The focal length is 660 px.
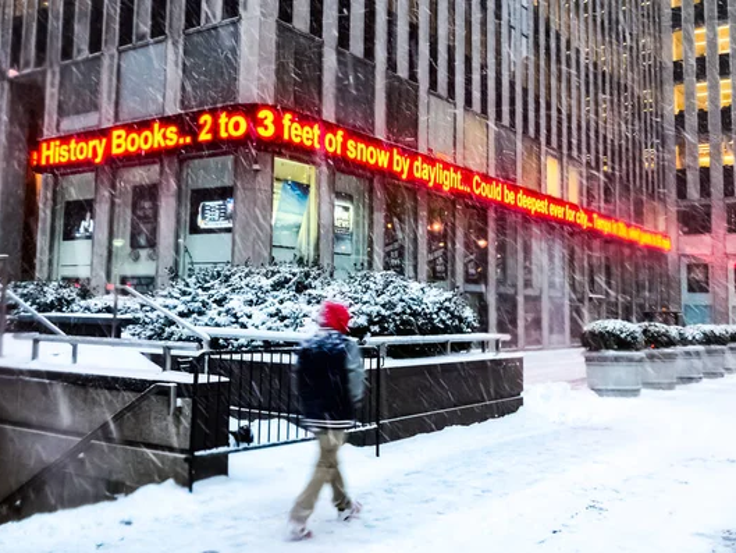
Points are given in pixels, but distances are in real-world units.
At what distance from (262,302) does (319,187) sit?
897 cm

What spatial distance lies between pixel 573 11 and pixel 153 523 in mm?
38504

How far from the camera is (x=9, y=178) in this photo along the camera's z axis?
960 inches

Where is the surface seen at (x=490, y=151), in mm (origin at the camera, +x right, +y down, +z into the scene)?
(5383, -5502, 29127)

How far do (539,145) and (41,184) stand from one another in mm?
22539

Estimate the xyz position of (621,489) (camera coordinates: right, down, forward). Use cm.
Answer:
(272, 229, 711)

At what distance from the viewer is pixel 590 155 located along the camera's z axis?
38.2 meters

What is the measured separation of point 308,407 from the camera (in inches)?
223

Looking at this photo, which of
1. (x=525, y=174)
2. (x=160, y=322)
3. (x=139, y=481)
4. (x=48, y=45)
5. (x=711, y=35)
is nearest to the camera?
(x=139, y=481)

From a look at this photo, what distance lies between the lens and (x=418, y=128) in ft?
80.2

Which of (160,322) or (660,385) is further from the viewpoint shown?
(660,385)

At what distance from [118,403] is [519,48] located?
2928cm

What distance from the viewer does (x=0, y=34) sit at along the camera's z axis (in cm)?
2493

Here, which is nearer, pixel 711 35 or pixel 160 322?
pixel 160 322

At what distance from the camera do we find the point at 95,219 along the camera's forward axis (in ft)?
71.0

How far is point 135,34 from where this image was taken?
20.9 m

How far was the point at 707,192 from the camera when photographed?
176 ft

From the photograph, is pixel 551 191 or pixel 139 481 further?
pixel 551 191

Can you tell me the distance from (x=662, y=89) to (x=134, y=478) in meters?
59.7

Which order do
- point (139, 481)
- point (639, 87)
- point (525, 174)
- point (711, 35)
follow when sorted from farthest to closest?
1. point (711, 35)
2. point (639, 87)
3. point (525, 174)
4. point (139, 481)

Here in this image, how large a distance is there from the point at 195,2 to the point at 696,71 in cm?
4919

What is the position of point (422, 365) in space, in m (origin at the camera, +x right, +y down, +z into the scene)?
(0.81, 1.32, 9.86)

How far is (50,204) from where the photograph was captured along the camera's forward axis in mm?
22799
